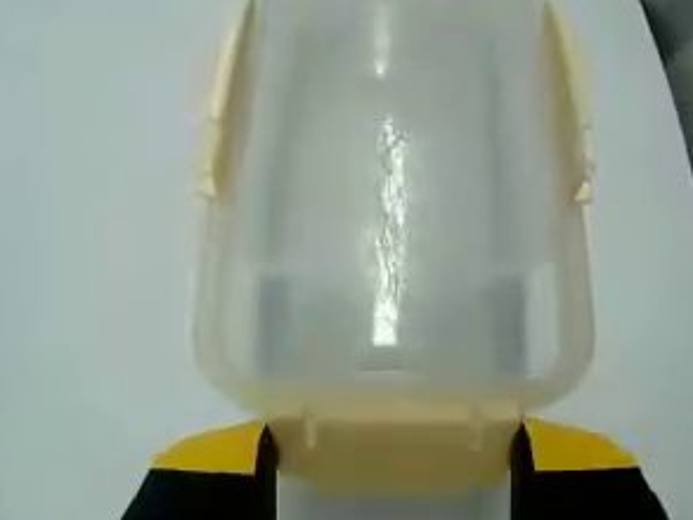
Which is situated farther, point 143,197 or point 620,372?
point 143,197

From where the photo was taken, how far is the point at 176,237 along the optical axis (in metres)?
0.22

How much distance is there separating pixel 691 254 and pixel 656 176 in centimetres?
4.5

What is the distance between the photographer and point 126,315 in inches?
8.42

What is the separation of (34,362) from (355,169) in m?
0.18

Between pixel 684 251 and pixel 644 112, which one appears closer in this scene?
pixel 684 251

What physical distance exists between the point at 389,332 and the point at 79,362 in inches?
5.70

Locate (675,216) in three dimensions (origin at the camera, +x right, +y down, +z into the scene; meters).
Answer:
(0.165, -0.018, 0.213)

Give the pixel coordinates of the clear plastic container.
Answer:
(391, 173)

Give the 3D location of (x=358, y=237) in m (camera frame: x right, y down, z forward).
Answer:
(0.005, -0.009, 0.198)

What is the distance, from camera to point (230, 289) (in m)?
0.20

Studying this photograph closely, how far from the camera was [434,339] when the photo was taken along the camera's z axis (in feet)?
0.61

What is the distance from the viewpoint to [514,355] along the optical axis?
18.5 centimetres

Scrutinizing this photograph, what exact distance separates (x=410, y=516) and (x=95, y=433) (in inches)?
5.53

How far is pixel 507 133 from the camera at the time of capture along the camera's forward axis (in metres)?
0.20

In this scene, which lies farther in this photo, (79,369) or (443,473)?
(79,369)

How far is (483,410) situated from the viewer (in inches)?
4.55

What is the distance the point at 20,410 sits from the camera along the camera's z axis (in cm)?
20.3
